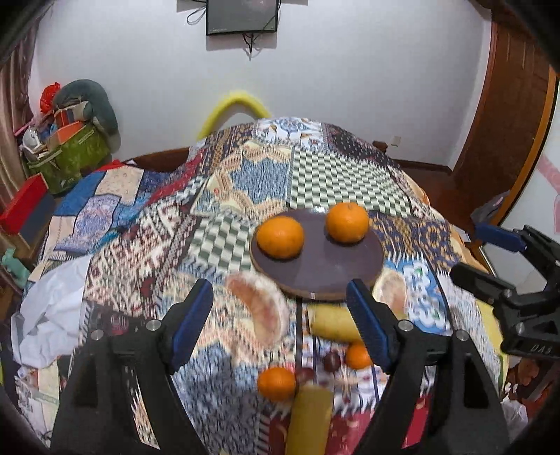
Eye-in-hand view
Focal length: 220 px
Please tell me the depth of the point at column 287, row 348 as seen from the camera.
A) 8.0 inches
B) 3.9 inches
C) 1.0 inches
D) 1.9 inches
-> A)
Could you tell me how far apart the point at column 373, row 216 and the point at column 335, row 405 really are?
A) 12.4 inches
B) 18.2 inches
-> A)
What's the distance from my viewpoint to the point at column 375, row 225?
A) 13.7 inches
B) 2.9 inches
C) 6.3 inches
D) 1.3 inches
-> A)
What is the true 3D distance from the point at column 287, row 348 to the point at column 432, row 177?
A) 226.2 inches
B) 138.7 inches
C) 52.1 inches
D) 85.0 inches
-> D)
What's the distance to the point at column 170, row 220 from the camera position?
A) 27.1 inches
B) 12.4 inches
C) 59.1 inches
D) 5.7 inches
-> B)
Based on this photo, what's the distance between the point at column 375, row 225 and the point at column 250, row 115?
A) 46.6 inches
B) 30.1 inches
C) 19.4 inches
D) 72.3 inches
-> A)
